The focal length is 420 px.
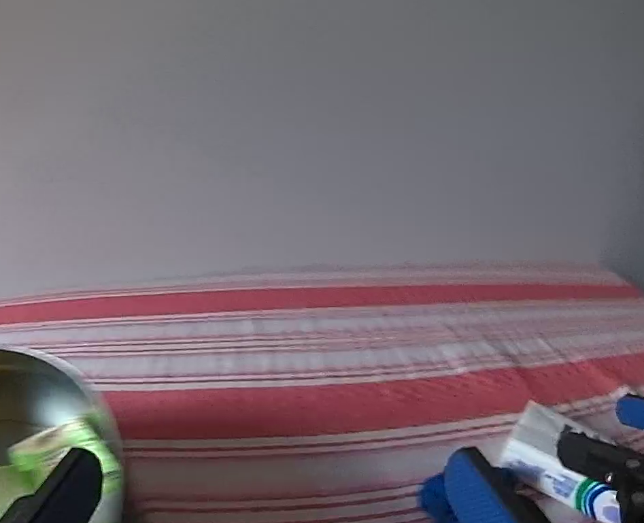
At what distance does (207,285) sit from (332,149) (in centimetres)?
20.7

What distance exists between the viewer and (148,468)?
20.8cm

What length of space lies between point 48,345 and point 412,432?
0.33 meters

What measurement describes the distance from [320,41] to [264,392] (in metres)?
0.36

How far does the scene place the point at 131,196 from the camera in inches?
16.68

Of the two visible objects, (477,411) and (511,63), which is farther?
(511,63)

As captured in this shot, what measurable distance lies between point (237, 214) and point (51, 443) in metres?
0.33

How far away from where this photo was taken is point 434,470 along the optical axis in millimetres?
219

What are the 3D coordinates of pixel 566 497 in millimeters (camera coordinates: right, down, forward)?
(137, 117, 169)

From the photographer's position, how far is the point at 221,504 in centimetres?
18.9

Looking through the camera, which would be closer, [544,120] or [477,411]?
[477,411]

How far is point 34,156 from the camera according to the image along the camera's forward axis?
1.247 feet

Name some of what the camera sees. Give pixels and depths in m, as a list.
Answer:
- red-and-white striped cloth (285, 412): 0.264 m

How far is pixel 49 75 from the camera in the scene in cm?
35.4

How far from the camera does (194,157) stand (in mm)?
426

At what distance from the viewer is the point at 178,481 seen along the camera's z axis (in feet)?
0.66

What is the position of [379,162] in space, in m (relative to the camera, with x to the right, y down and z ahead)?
(0.067, -0.115, 0.468)
